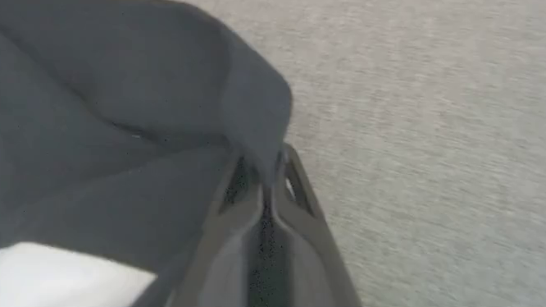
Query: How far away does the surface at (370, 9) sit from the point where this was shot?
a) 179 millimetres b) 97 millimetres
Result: a
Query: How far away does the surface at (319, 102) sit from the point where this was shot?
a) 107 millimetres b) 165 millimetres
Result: b
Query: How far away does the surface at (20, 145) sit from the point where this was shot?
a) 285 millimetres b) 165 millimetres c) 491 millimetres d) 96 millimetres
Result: b
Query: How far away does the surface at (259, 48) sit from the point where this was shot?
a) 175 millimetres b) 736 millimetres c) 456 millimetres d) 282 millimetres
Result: a
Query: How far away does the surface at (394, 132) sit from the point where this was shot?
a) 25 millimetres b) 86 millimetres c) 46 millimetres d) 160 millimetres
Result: d
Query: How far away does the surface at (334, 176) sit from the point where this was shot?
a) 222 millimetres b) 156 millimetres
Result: b
